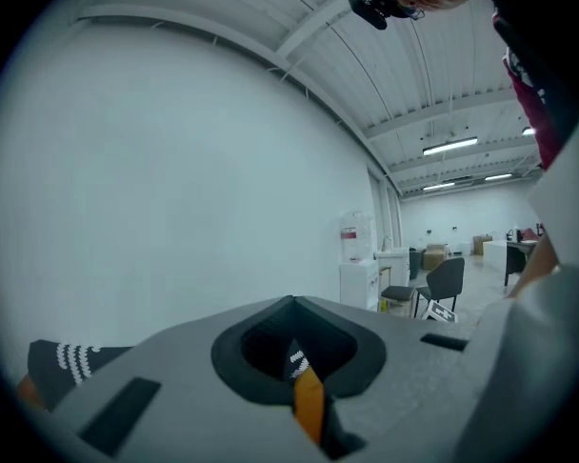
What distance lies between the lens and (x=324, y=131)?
141.5cm

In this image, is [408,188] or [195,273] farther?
[408,188]

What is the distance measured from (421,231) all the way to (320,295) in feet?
18.682

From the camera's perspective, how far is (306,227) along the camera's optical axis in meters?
1.047

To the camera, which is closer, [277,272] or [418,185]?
[277,272]

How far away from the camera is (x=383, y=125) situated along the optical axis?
172.8cm

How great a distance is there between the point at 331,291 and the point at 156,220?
1312 mm

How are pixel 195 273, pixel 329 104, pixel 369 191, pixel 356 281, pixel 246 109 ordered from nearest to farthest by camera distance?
pixel 195 273, pixel 246 109, pixel 356 281, pixel 329 104, pixel 369 191

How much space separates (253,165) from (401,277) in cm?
229.9

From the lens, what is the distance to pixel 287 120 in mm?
1026

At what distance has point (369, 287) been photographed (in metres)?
1.101

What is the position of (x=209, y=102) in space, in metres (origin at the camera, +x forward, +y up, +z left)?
(0.604, 0.763, 0.481)

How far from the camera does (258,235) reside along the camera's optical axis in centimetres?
78.3

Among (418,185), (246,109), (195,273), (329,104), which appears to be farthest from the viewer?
(418,185)

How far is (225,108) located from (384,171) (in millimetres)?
4033

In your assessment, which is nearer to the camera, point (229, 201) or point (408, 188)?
point (229, 201)

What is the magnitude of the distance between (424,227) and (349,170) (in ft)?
16.226

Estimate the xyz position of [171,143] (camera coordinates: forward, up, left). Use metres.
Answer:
(0.496, 0.411, 0.556)

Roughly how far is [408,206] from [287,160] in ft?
19.404

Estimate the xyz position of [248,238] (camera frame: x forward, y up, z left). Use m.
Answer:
(0.739, -0.038, 0.218)

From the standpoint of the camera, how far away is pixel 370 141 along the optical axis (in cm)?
201.4

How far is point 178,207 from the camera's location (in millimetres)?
527

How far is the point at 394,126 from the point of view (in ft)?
5.258
